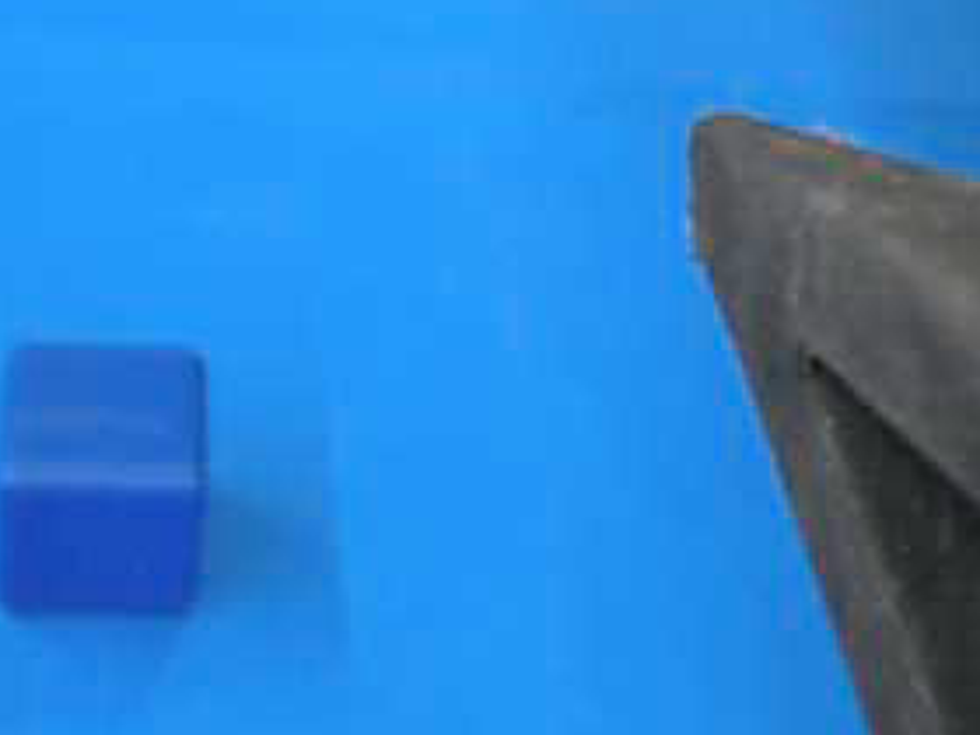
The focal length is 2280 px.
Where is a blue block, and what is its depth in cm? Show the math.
Pixel: (103, 481)
Opposite edges: (101, 348), (101, 614)
Span in the image = 614 - 348 = 266 px
Real span ≈ 5.0 cm
Depth = focal length × real span / span in the image = 2280 × 5.0 / 266 = 42.9 cm
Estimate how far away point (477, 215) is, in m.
0.536
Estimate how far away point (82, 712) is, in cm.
42.1
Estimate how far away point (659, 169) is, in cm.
55.7
